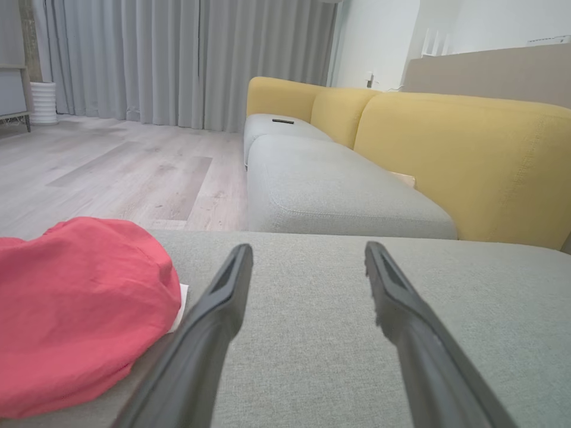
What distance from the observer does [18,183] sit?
4.921 ft

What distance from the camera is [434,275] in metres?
0.403

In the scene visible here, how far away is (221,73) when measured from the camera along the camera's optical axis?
3.519 m

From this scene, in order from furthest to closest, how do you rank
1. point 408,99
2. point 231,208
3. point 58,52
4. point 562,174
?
point 58,52 → point 231,208 → point 408,99 → point 562,174

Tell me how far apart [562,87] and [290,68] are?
3164mm

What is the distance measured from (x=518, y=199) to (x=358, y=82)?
220.3 centimetres

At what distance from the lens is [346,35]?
3.019m

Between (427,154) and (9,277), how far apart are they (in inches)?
44.45

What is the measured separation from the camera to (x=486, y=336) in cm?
29.8

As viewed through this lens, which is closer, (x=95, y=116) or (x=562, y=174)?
(x=562, y=174)

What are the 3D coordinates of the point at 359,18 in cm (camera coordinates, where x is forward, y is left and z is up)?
(267.7, -68.5, 181.5)

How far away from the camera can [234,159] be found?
2501mm

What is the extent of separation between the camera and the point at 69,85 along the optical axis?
11.060 ft

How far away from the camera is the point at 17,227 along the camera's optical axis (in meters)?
1.132

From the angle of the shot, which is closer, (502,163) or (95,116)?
(502,163)

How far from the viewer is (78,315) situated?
0.699 feet

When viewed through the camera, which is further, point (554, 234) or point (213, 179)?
point (213, 179)

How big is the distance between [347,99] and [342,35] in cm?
168.1

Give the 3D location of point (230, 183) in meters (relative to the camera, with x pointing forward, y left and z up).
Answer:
(1.894, 0.347, 0.191)

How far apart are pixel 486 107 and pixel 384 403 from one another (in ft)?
3.094

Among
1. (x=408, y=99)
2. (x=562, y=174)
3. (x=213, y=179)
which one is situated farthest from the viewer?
(x=213, y=179)

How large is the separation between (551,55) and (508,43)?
1.967 feet

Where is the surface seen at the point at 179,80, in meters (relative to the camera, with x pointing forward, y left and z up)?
(3.488, 1.222, 1.545)
